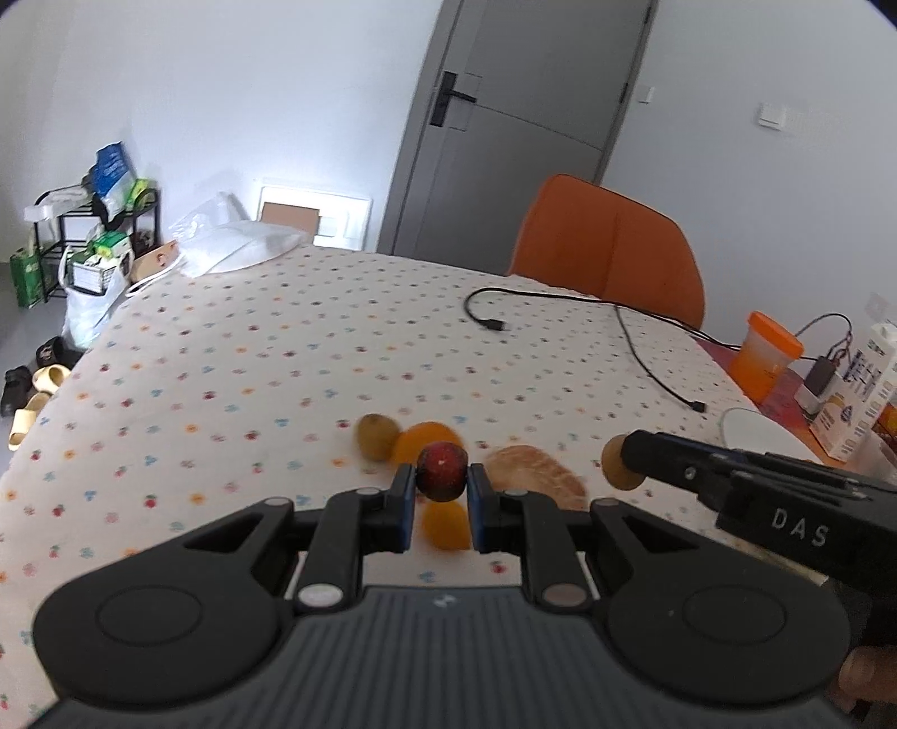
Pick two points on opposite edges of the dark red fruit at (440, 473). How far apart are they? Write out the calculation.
Actual size ≈ 2.2 cm
Endpoints: (438, 501), (444, 441)
Size in the image = √((444 − 438)² + (501 − 441)²) = 60 px
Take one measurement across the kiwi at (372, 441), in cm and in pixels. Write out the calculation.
Actual size ≈ 2.6 cm
Endpoints: (366, 457), (384, 415)
Size in the image = √((384 − 366)² + (457 − 415)²) = 46 px
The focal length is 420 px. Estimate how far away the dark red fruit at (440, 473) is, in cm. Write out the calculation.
Distance = focal length × actual size / size in the image = 420 × 2.2 / 60 = 15.4 cm
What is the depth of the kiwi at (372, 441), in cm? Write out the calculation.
Distance = focal length × actual size / size in the image = 420 × 2.6 / 46 = 23.7 cm
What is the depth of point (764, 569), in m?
0.054
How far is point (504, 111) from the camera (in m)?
1.431
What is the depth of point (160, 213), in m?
1.411
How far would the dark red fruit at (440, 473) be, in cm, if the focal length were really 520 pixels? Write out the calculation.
Distance = focal length × actual size / size in the image = 520 × 2.2 / 60 = 19.1 cm
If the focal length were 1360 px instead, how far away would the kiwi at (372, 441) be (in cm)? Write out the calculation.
Distance = focal length × actual size / size in the image = 1360 × 2.6 / 46 = 76.9 cm
